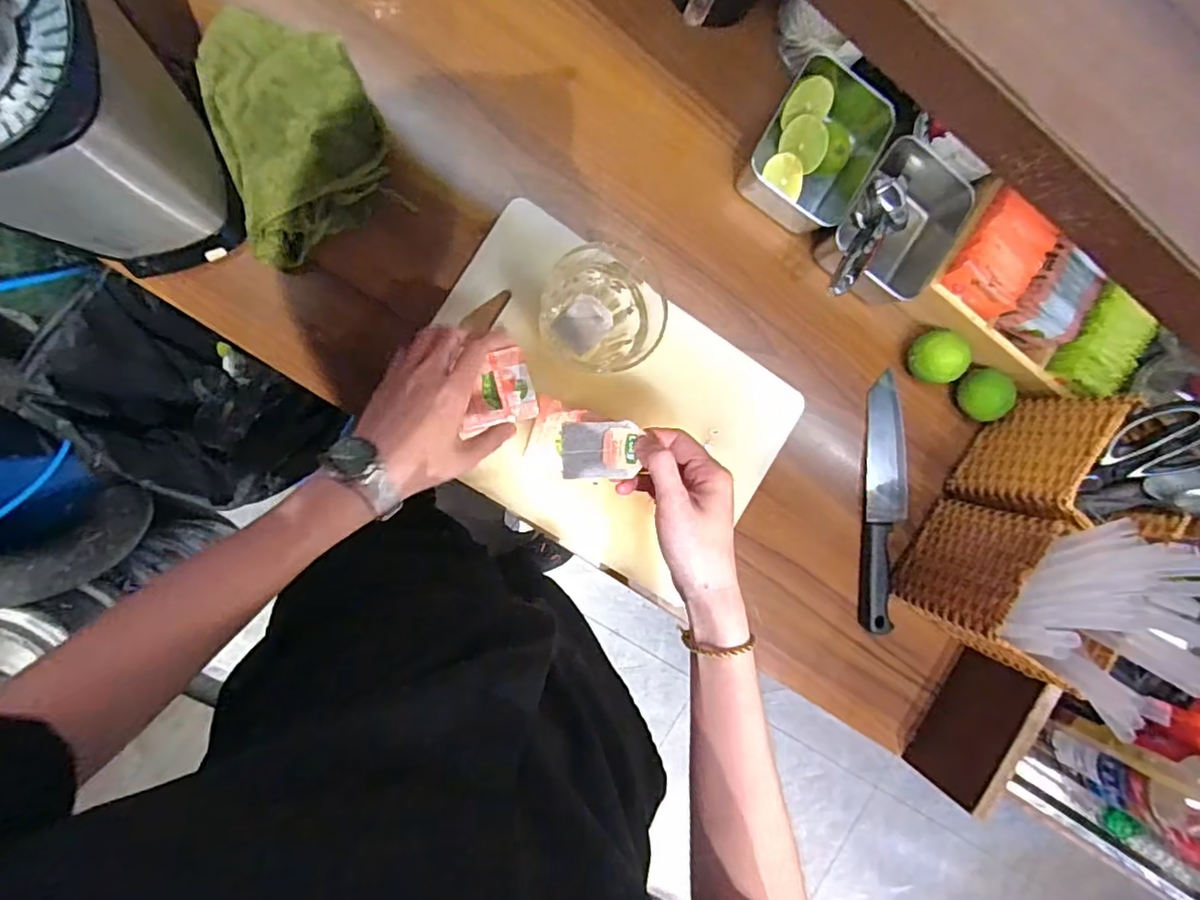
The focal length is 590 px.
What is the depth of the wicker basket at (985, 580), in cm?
57.3
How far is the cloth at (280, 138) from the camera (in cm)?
49.1
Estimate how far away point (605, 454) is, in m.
0.401
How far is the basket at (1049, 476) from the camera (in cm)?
58.5
